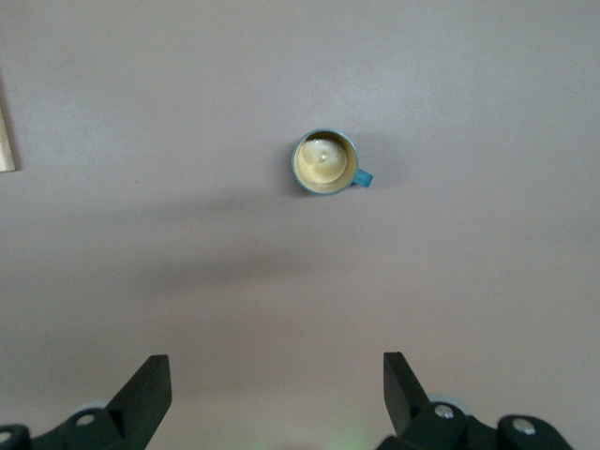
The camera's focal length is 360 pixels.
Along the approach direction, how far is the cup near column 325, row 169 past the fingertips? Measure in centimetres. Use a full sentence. The gripper's remaining advance to be level with the cup near column 325, row 169 is 38.7 centimetres.
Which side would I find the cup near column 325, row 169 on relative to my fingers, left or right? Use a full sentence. Horizontally, the cup near column 325, row 169 is offset from the gripper to the right.
